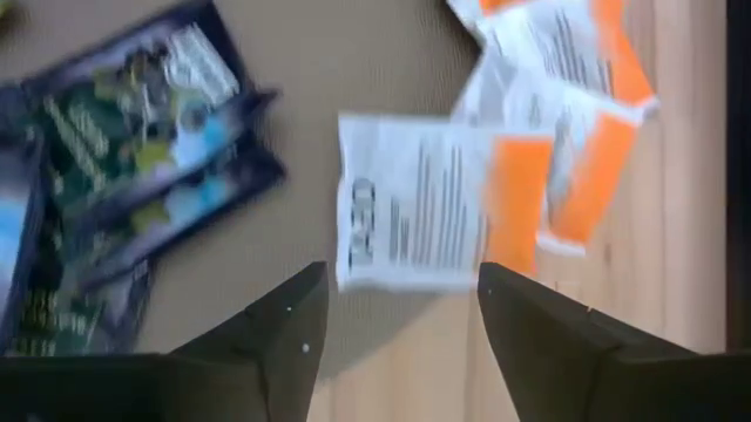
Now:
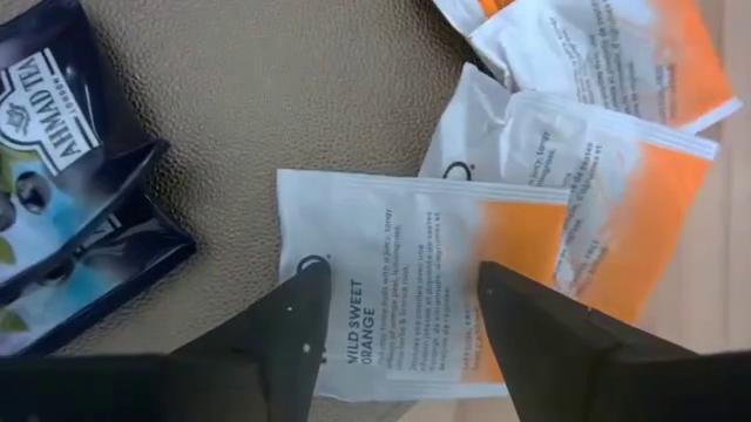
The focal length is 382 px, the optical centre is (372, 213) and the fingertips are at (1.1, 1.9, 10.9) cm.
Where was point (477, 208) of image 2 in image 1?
[489, 145]
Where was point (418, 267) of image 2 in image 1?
[443, 187]
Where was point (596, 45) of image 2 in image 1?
[558, 44]
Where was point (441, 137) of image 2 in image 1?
[466, 96]
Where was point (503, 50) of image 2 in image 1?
[497, 42]
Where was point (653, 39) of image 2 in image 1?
[597, 46]
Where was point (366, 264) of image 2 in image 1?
[404, 185]
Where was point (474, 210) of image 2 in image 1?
[488, 147]
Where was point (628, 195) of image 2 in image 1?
[585, 147]
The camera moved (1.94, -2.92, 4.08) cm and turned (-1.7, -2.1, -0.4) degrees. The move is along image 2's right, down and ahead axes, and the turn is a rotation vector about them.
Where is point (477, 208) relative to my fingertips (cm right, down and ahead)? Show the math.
Same point in image 1: (489, 145)
Lens distortion: small
Corrected for the turn = (489, 145) rotated by (1.7, 2.1, 0.4) degrees = (506, 133)
Shift in y = 133 - 208 = -75 px
Pixels from centre = 133 - 213 = -80 px
Depth = (focal length × move down - pixels from centre × move ahead) / shift = (382 × (-2.92) - (-80) × 4.08) / (-75) = (-1115.44 - (-326.4)) / (-75) = -789.04 / (-75) = 10.5 cm
Right of the camera = (x - centre x) × depth / focal length = (477 - 372) × 10.5 / 382 = 2.9 cm
Down from the camera = (y - centre y) × depth / focal length = (208 - 213) × 10.5 / 382 = -0.1 cm
From the fingertips = (right, down, depth) - fingertips = (2.9, -0.1, 10.5) - (1.1, 1.9, 10.9) = (1.8, -2.0, -0.4) cm
Between the fingers? no
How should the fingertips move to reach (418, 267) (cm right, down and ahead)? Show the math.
Same point in image 1: (443, 187)
Lens distortion: small
Corrected for the turn = (443, 187) rotated by (1.7, 2.1, 0.4) degrees = (458, 176)
Shift in y = 176 - 267 = -91 px
Pixels from centre = 176 - 213 = -37 px
Depth = (focal length × move down - pixels from centre × move ahead) / shift = (382 × (-2.92) - (-37) × 4.08) / (-91) = (-1115.44 - (-150.96)) / (-91) = -964.48 / (-91) = 10.6 cm
Right of the camera = (x - centre x) × depth / focal length = (418 - 372) × 10.6 / 382 = 1.3 cm
Down from the camera = (y - centre y) × depth / focal length = (267 - 213) × 10.6 / 382 = 1.5 cm
From the fingertips = (right, down, depth) - fingertips = (1.3, 1.5, 10.6) - (1.1, 1.9, 10.9) = (0.2, -0.4, -0.3) cm
Between the fingers? yes
